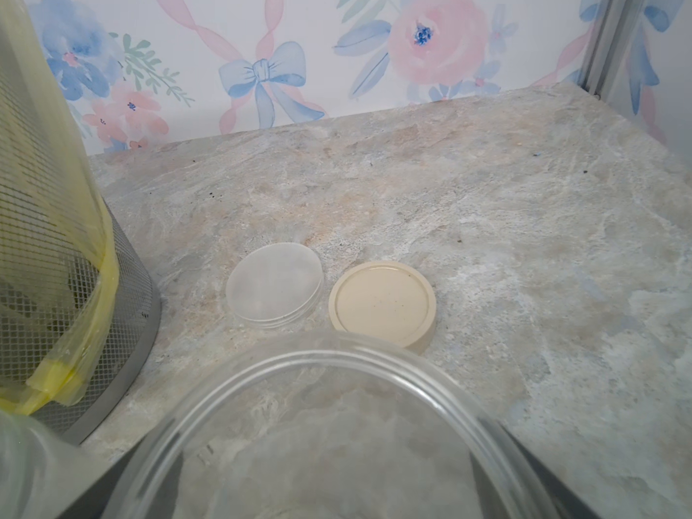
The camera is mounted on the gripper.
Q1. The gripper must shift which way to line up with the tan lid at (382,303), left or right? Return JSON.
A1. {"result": "right"}

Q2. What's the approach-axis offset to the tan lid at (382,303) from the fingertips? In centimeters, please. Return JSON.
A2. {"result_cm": 14}

